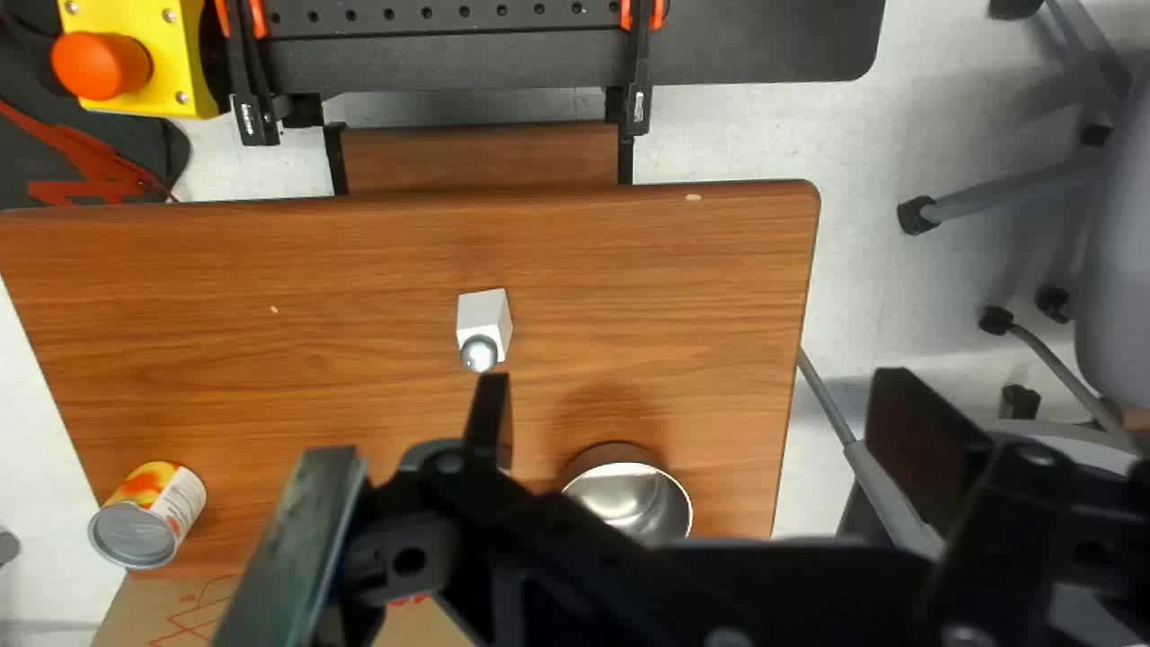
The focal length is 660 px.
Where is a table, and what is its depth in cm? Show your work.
Position in the image: (269, 377)
Endpoints: (53, 396), (794, 364)
Apparent size = √((794 − 53)² + (396 − 364)²) = 742 px
True size ≈ 58.4 cm
Distance from the camera = focal length × true size ÷ apparent size = 660 × 58.4 ÷ 742 = 51.9 cm
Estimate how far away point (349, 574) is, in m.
0.097
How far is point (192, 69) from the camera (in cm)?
41.0
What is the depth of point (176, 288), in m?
0.479
